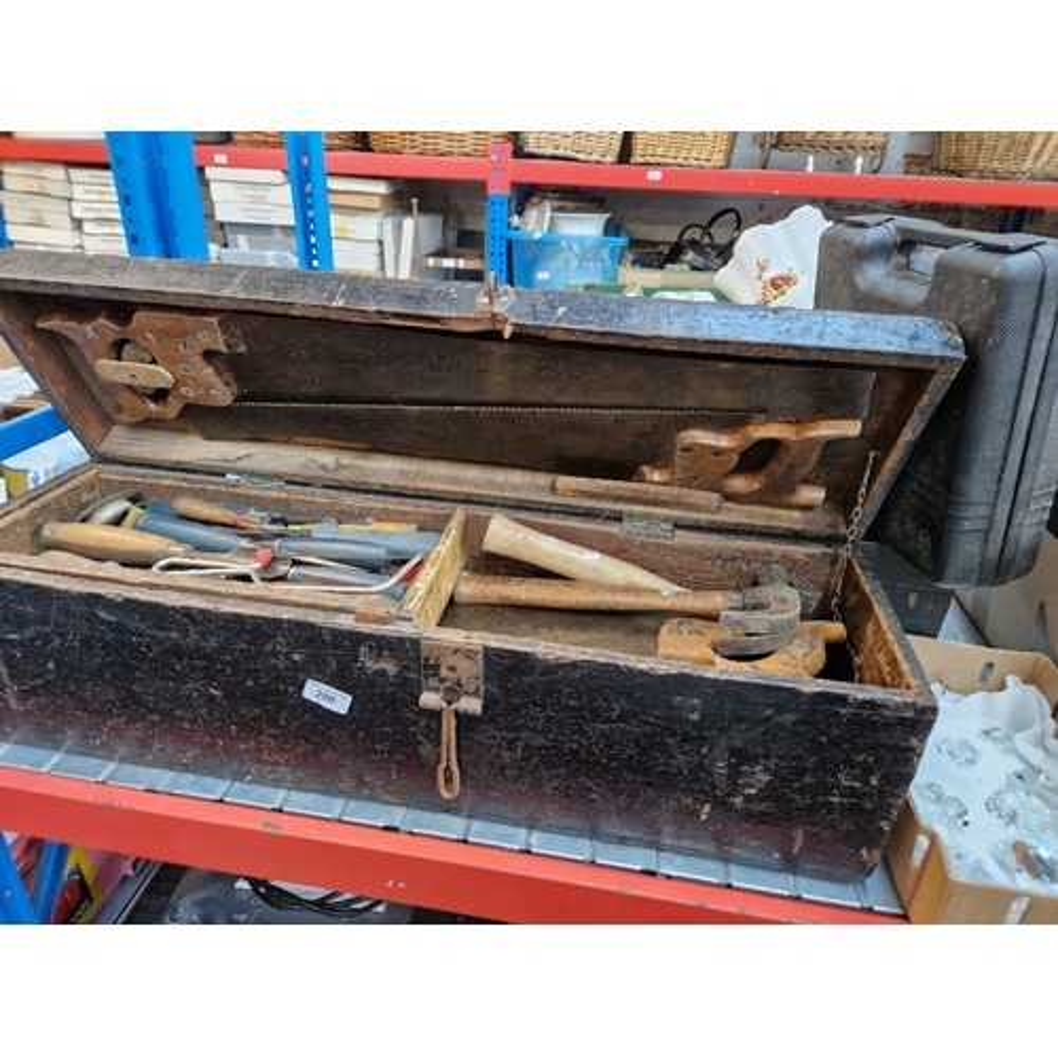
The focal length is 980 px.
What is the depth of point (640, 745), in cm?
80.9
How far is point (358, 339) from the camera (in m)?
0.976
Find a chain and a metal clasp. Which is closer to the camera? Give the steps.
Chain: at (849, 553), depth: about 97.4 cm
Metal clasp: at (451, 701), depth: about 81.6 cm
Compare the depths: 81.6 < 97.4
Answer: metal clasp
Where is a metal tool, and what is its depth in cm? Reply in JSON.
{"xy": [623, 578], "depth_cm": 100.2}
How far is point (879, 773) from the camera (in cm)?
77.8
